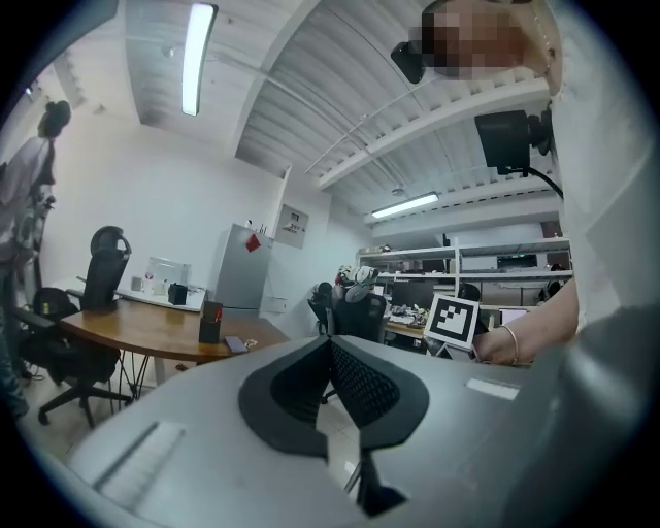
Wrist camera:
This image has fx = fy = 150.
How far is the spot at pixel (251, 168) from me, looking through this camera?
2.11 meters.
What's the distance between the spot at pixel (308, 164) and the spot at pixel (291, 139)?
0.56 meters.
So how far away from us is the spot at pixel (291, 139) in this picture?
1.89 meters.
